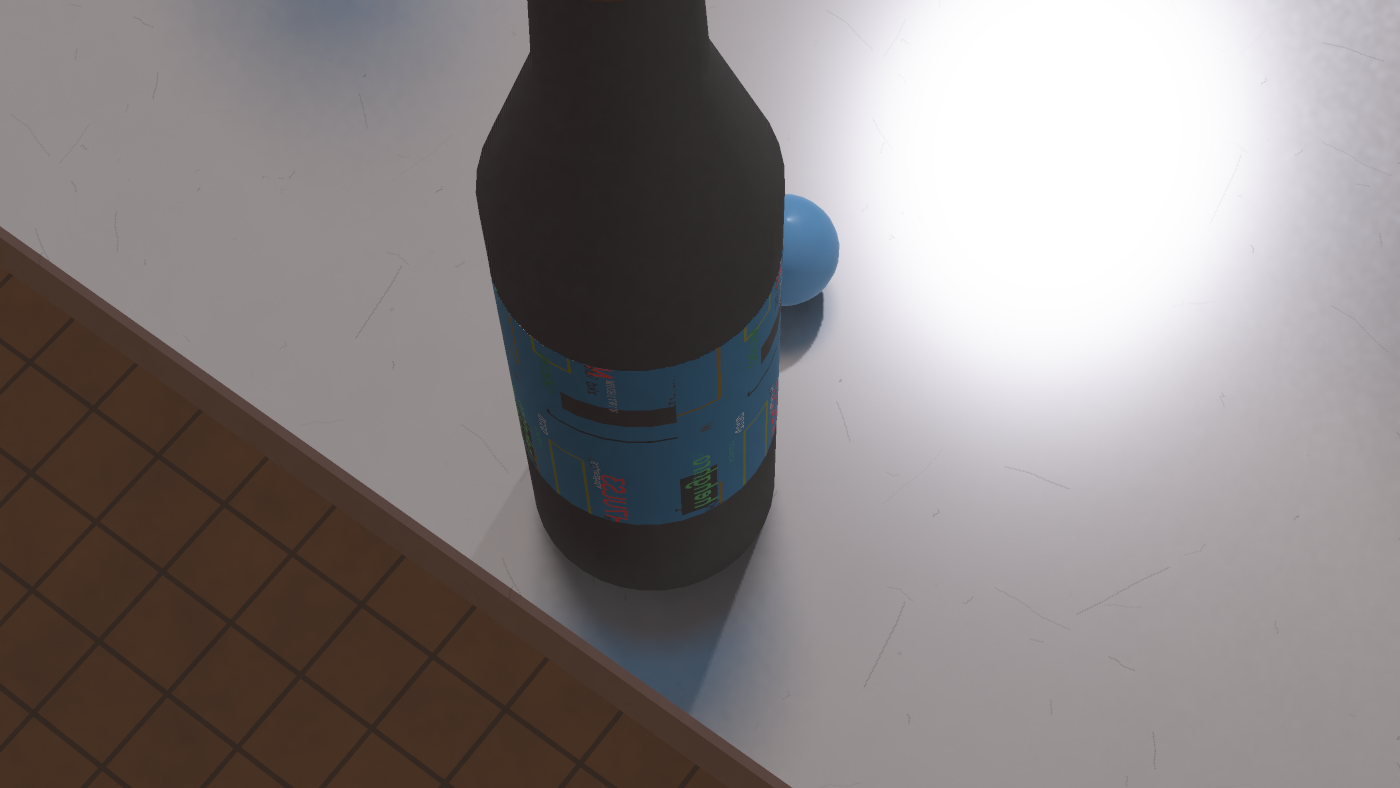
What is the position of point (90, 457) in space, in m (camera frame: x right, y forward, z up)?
(-0.401, 1.463, -0.042)

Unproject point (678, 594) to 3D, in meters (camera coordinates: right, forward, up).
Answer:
(-0.005, 0.540, -0.049)

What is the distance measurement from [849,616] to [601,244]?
0.163 metres

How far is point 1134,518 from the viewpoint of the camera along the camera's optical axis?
54.7 centimetres

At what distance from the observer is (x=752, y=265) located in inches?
16.69

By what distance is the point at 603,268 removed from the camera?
1.346 ft

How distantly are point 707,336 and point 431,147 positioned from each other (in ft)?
0.624

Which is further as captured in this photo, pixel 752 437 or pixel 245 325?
pixel 245 325

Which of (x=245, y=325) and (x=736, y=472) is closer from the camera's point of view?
(x=736, y=472)

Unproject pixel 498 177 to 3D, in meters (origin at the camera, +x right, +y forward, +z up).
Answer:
(-0.038, 0.416, 0.040)

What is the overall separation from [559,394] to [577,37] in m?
0.108

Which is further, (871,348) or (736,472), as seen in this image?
(871,348)

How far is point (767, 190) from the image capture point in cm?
42.1

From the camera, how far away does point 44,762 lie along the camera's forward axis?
4.491 ft

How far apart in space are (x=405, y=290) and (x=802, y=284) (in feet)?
0.344

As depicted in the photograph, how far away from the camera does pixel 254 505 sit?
1.446 meters

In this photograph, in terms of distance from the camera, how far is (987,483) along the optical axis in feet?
1.812

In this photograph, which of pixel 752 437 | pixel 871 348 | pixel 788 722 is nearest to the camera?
pixel 752 437

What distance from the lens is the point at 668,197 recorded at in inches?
15.76

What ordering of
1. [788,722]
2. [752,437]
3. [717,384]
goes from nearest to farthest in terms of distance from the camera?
[717,384] < [752,437] < [788,722]

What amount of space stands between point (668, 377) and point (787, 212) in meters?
0.124

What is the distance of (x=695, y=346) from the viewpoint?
1.425 feet

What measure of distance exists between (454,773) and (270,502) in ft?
0.733
